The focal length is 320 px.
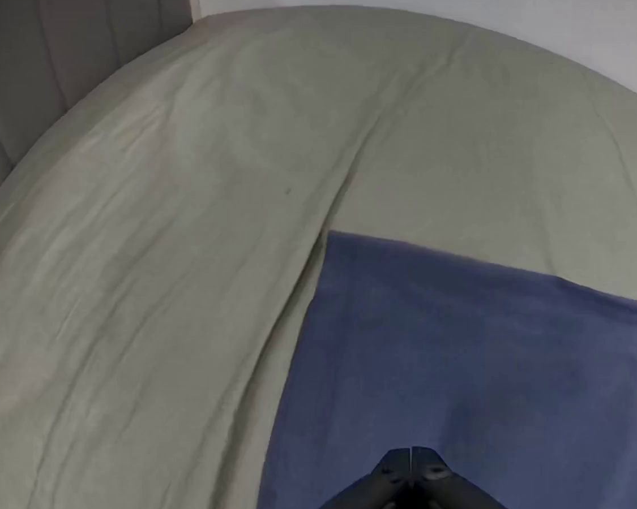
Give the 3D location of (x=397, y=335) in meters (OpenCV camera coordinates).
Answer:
(0.039, 0.040, 0.153)

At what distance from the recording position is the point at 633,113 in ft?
1.31

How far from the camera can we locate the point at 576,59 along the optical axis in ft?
1.89

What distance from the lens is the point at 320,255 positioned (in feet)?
0.61

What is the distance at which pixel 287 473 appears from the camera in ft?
0.39

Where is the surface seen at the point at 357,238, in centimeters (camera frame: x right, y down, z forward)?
(2.3, -1.0, 19.3)

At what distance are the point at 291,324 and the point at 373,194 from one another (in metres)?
0.11

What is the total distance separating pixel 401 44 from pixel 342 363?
497mm

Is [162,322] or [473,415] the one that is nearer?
[473,415]

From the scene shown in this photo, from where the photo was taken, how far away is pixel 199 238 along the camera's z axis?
203 mm

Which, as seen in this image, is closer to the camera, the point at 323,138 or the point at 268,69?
the point at 323,138

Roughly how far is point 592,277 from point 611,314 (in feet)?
0.10

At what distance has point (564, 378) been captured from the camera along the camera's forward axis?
0.420 ft

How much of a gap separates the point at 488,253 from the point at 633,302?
124mm

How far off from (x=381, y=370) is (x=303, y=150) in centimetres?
17.9

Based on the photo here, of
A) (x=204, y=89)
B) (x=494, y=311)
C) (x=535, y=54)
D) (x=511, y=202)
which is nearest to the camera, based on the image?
(x=494, y=311)

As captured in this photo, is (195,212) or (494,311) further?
(195,212)

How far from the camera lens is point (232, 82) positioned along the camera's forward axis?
1.171 feet

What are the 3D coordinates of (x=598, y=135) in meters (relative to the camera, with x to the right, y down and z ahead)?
(0.345, -0.183, 0.299)

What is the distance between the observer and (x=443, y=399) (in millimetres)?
132

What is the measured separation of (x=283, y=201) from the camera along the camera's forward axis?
217 mm

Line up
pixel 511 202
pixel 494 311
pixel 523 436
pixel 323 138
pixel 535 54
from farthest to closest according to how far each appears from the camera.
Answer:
pixel 535 54 > pixel 323 138 > pixel 511 202 > pixel 494 311 > pixel 523 436

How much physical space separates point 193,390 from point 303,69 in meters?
0.37
